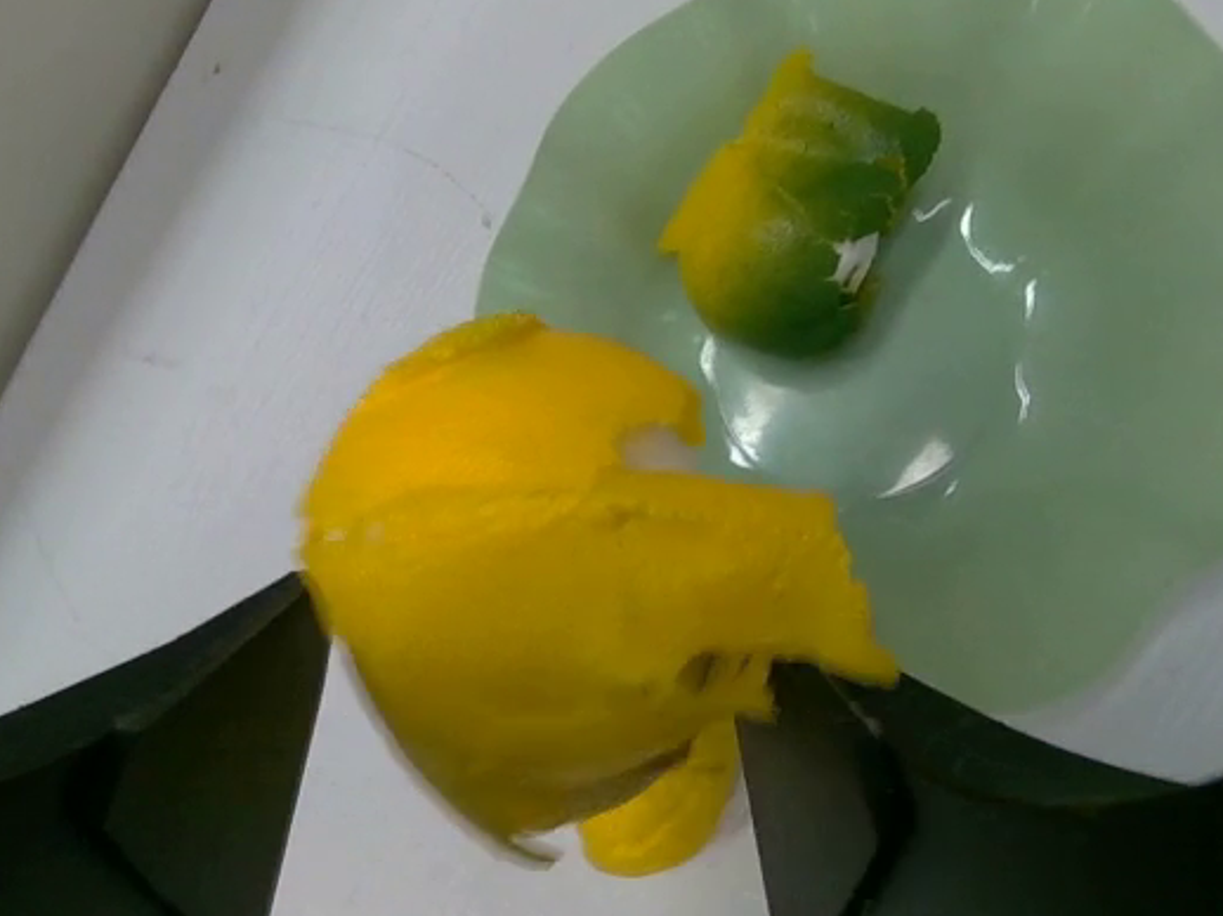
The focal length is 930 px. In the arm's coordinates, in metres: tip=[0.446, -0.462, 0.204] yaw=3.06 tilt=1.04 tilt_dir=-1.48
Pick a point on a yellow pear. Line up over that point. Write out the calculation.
Yellow pear: pixel (574, 603)
Where the gripper would land: (522, 597)
Gap right in the picture: about 0.020 m
Gap up in the picture: about -0.001 m
Picture right, in the arm's axes = (cos(yaw), sin(yaw)) = (cos(3.06), sin(3.06)) = (-0.997, 0.082)
Picture up, in the arm's axes = (-sin(yaw), cos(yaw)) = (-0.082, -0.997)
Move = gap right * picture right + gap up * picture up = 0.020 * (-0.997, 0.082) + (-0.001) * (-0.082, -0.997) = (-0.020, 0.003) m
Target = tip + move = (0.446, -0.462) + (-0.020, 0.003) = (0.426, -0.459) m
Length of the move = sqrt((-0.020)^2 + 0.003^2) = 0.02022 m
Lined up already (within 0.02 m)? 0.02022 >= 0.02, so no
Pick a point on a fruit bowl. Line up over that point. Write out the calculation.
Fruit bowl: pixel (1141, 416)
Where the gripper would land: (522, 597)
Gap right in the picture: about 0.131 m
Gap up in the picture: about 0.052 m
Picture right, in the arm's axes = (cos(yaw), sin(yaw)) = (cos(3.06), sin(3.06)) = (-0.997, 0.082)
Picture up, in the arm's axes = (-sin(yaw), cos(yaw)) = (-0.082, -0.997)
Move = gap right * picture right + gap up * picture up = 0.131 * (-0.997, 0.082) + 0.052 * (-0.082, -0.997) = (-0.135, -0.041) m
Target = tip + move = (0.446, -0.462) + (-0.135, -0.041) = (0.311, -0.503) m
Length of the move = sqrt((-0.135)^2 + (-0.041)^2) = 0.141 m
Lined up already (within 0.02 m)? 0.141 >= 0.02, so no
